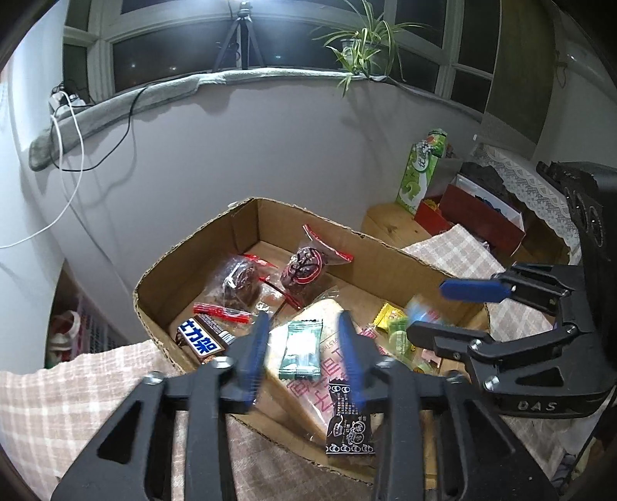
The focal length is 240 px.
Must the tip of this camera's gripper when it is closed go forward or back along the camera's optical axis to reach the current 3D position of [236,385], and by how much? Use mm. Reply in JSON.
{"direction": "back", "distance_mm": 59}

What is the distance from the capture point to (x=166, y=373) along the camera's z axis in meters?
0.158

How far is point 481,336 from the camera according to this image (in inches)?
3.46

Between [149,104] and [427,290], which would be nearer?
[427,290]

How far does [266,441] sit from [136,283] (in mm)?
610

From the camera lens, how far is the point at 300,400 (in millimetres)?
121

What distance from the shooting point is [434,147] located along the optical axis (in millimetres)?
610

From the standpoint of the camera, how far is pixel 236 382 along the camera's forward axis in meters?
0.072

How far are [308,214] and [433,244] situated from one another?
0.643ft

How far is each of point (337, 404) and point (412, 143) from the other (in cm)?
79.0

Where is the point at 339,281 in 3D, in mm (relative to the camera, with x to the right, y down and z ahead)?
(37, 26, 240)

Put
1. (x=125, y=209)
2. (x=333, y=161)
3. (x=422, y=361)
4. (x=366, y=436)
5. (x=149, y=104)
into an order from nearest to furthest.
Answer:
(x=366, y=436)
(x=422, y=361)
(x=149, y=104)
(x=125, y=209)
(x=333, y=161)

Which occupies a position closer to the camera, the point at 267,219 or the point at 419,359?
the point at 419,359

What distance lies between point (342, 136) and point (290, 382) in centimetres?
57.9

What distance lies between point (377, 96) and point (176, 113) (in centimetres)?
48.7

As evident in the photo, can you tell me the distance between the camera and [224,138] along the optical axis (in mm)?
431

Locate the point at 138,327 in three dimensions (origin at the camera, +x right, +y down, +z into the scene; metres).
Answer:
(-0.579, 0.251, 0.653)

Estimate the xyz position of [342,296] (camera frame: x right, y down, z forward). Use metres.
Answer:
(0.037, 0.040, 0.228)

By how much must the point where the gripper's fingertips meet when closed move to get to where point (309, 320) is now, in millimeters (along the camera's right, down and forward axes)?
(4, 10, 29)

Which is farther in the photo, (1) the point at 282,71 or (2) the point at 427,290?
(1) the point at 282,71

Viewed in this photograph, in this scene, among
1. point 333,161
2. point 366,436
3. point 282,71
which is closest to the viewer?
point 366,436

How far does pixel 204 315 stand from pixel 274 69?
0.471 meters

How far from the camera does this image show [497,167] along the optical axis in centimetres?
76.1

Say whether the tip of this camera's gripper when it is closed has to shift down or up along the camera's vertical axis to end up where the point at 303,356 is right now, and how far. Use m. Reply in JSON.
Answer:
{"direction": "down", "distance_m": 0.027}

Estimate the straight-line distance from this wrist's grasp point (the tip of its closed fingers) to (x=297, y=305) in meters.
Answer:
0.075

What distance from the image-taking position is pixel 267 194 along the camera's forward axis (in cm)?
57.2

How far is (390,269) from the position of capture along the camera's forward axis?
0.205m
